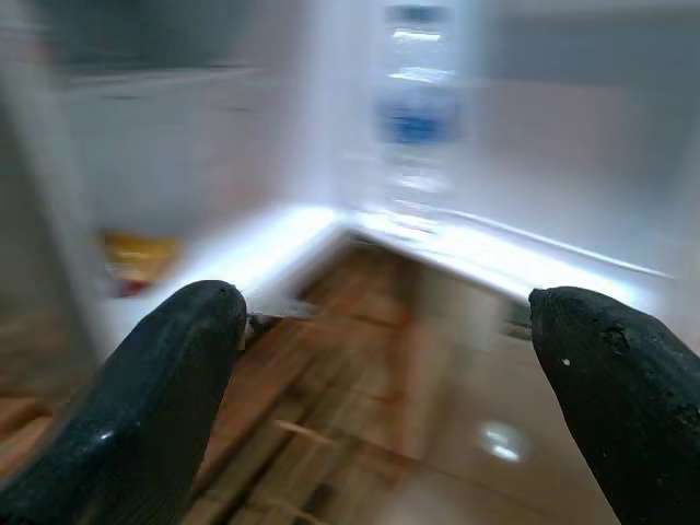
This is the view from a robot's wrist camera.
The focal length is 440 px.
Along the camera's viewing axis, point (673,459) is sixty-two millimetres out.
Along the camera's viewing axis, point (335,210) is four hundred seventy millimetres out.
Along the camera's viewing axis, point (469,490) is eight hundred eighty millimetres out.
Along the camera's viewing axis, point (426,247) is four hundred six millimetres out.
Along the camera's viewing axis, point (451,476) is eight hundred ninety-three millimetres out.
